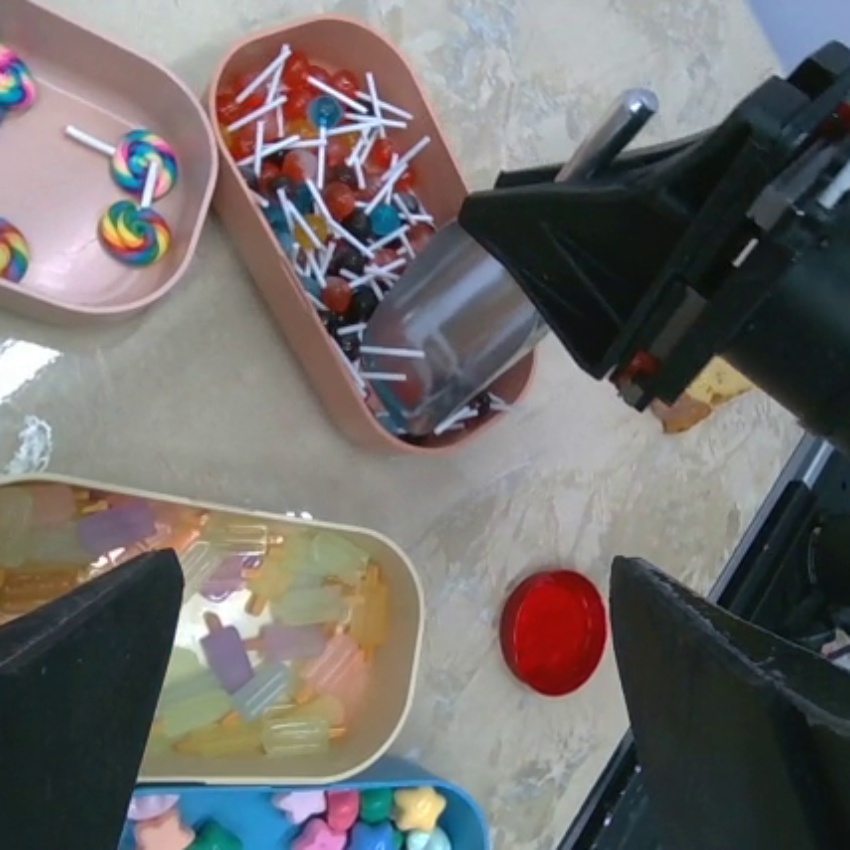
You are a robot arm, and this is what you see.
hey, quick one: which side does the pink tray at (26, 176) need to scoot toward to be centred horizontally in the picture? Right.
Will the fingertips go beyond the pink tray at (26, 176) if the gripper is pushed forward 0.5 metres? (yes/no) Yes.
